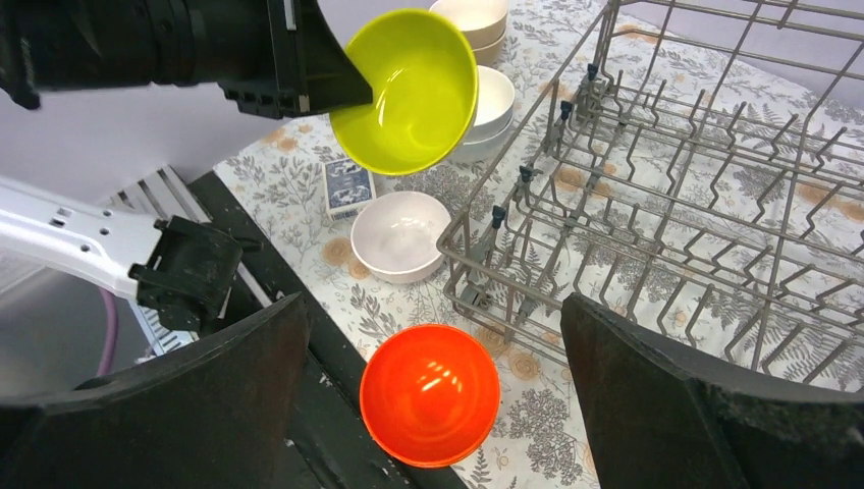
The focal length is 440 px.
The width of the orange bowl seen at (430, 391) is 11.2 cm.
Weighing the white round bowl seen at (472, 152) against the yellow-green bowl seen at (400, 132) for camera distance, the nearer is the yellow-green bowl.
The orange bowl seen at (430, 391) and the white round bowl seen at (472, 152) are 30.7 cm apart.
